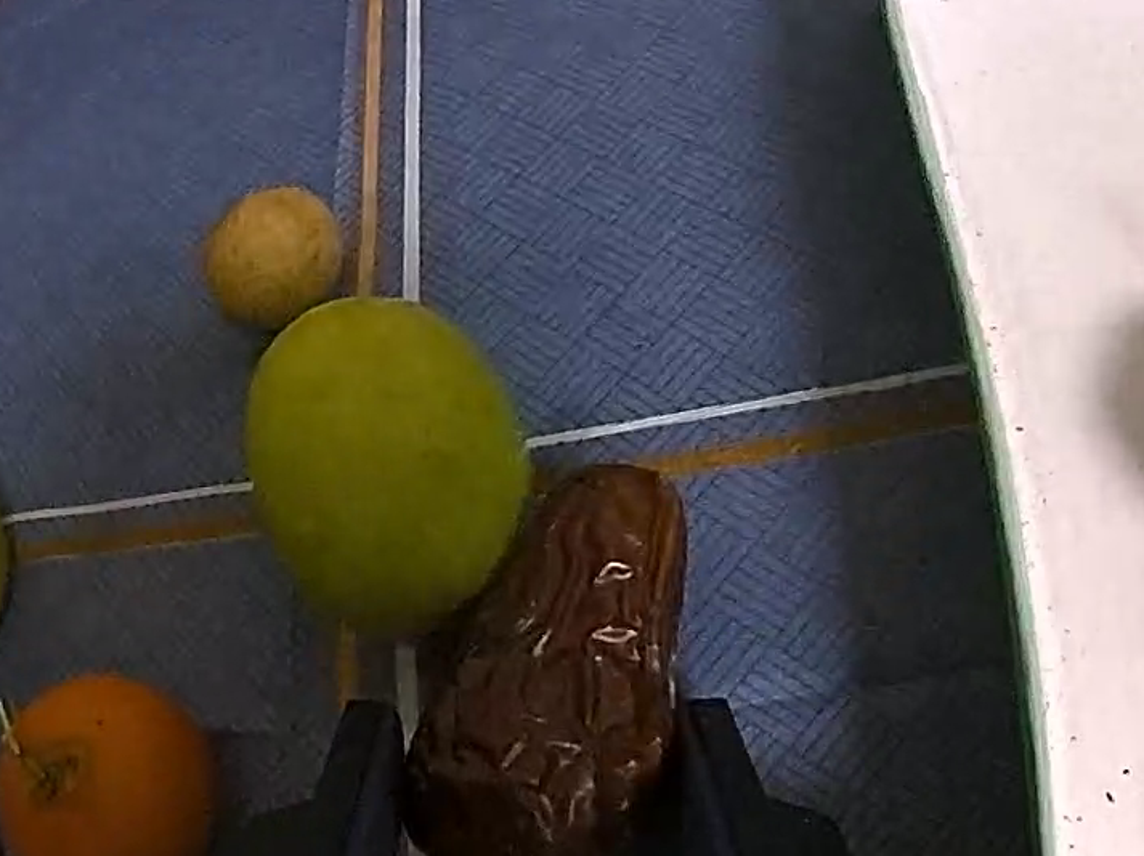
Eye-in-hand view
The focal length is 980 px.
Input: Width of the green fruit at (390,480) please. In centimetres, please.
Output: 3.8 cm
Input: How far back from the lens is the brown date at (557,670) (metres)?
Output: 0.110 m
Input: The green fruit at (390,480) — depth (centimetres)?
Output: 12.2 cm
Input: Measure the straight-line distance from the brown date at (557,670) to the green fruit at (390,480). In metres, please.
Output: 0.032 m
